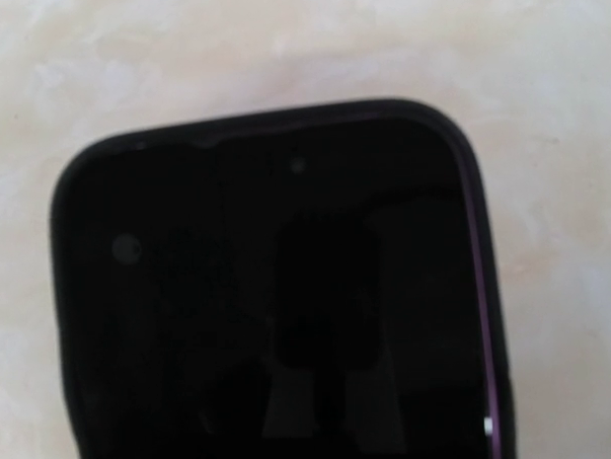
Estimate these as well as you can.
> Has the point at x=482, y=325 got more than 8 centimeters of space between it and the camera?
Yes
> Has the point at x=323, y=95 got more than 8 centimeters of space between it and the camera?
Yes
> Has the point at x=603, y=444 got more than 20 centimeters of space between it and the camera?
No
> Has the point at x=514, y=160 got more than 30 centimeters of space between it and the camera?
No
